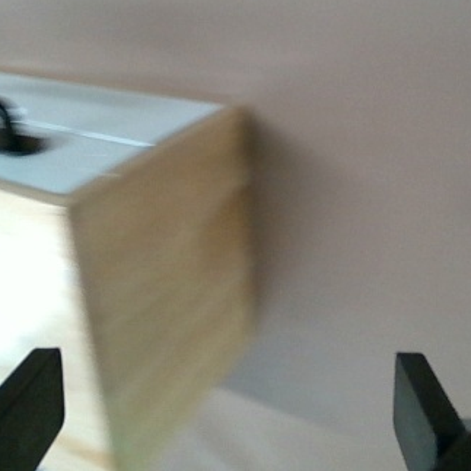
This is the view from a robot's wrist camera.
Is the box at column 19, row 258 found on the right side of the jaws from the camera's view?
no

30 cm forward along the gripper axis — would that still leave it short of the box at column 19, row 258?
no

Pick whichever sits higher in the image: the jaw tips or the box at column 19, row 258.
the box at column 19, row 258

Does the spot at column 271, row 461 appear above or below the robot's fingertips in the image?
below

